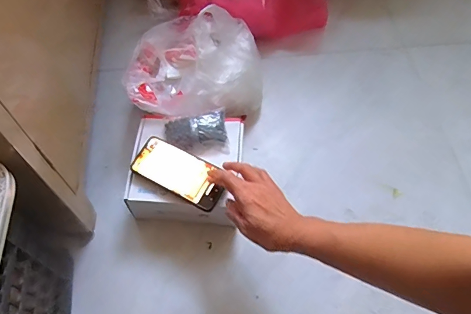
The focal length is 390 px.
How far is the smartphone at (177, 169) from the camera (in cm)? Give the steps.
Edges: (140, 150), (221, 195)
True size across the line of sight ≈ 16.1 cm
Apparent size = √((221 - 140)² + (195 - 150)²) = 93 px
Distance from the camera = focal length × true size / apparent size = 390 × 16.1 / 93 = 67.5 cm
